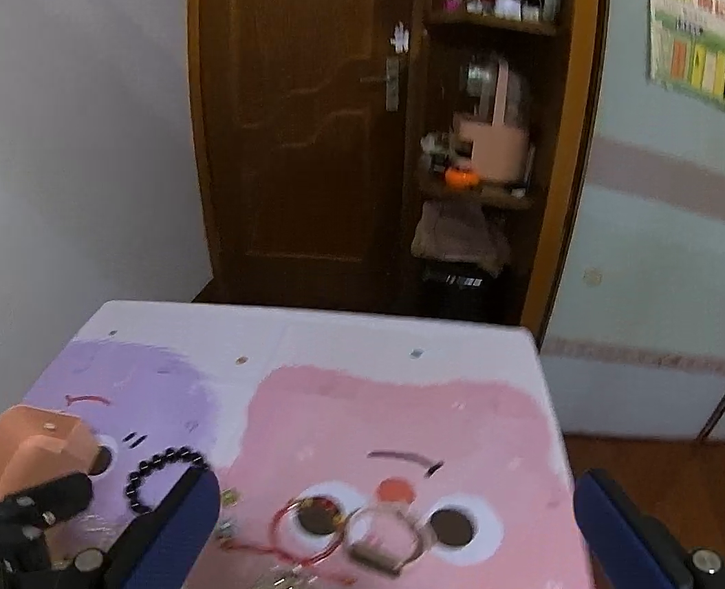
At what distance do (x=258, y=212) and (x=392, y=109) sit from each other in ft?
2.25

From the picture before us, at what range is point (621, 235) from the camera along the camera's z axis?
0.83 metres

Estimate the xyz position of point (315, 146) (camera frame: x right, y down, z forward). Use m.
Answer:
(-0.182, -0.561, 1.518)

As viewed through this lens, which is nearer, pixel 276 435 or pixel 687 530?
pixel 276 435

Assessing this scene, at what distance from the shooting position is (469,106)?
1.31m

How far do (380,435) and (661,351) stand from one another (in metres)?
0.98

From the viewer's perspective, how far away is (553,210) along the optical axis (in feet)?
2.72

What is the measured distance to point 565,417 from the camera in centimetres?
113.4

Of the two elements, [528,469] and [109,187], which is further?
[109,187]

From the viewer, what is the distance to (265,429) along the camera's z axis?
0.40 m

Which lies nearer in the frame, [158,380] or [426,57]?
[158,380]

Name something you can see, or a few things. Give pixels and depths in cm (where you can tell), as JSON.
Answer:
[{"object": "red-cord bangle", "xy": [307, 526]}, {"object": "pale-strap watch", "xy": [388, 538], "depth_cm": 29.6}]

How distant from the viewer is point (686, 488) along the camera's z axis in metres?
0.94

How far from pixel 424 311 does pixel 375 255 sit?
1.499 ft

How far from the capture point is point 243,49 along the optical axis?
1.36 metres

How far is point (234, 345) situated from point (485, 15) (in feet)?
2.59

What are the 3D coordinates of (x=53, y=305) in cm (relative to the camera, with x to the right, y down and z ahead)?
(-86.0, 0.0, 94.3)

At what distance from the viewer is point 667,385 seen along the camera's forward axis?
1.00 meters
